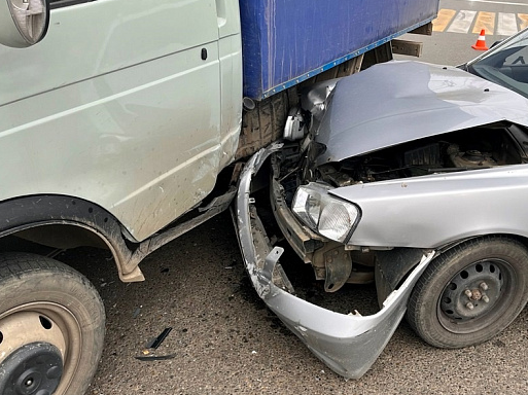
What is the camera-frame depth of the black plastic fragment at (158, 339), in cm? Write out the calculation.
Edge pixels: (150, 348), (172, 327)
Actual size parallel to the image plane ~ 15.9 cm
Size in pixels = sqrt((172 - 150)**2 + (348 - 327)**2) = 30 px
Focal length ~ 510 px
Distance from the camera = focal length * actual size / size in pixels = 510 * 15.9 / 30 = 270.3 cm
